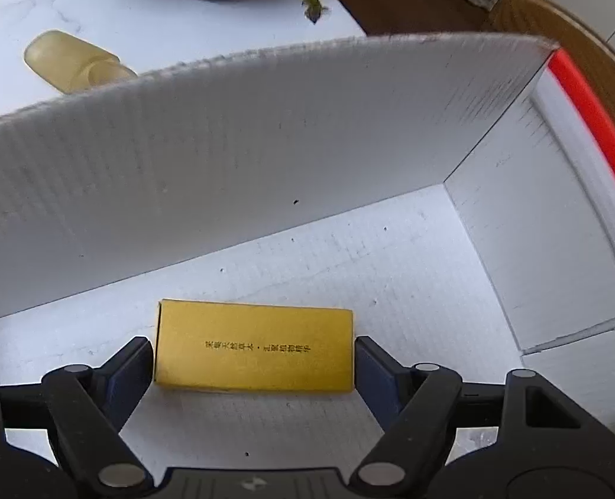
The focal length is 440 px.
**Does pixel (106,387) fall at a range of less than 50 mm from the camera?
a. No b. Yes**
a. No

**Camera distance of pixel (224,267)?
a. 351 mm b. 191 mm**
b. 191 mm

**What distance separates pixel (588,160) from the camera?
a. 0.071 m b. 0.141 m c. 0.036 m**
b. 0.141 m

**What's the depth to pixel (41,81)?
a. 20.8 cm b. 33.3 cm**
a. 20.8 cm

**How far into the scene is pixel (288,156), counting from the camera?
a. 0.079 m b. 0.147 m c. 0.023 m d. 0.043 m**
b. 0.147 m

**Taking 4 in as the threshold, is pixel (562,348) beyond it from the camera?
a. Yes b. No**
a. Yes

